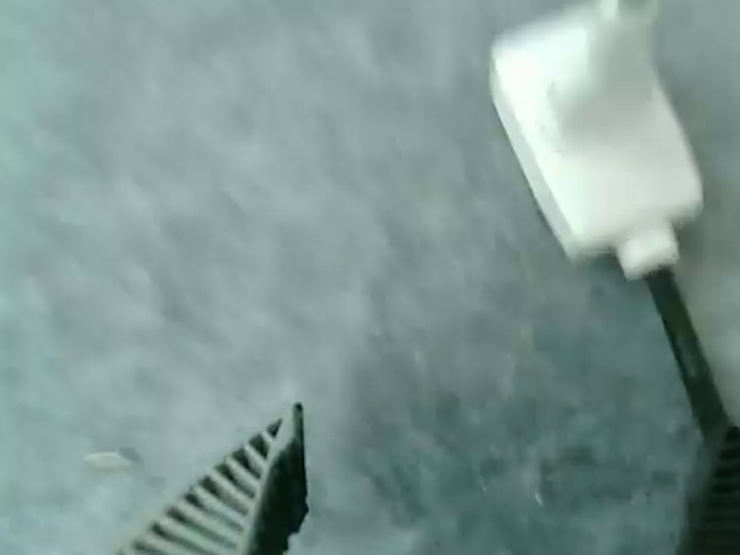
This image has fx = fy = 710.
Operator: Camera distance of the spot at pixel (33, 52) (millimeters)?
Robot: roughly 199 mm
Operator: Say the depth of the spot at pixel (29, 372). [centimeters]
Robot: roughly 16.8 cm
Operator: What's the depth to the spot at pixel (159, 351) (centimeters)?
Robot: roughly 16.5 cm
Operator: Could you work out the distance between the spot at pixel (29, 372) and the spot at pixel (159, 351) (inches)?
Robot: roughly 1.2 in
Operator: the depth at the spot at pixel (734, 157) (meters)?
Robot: roughly 0.162 m
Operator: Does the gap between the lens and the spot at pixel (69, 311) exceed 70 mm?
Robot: yes
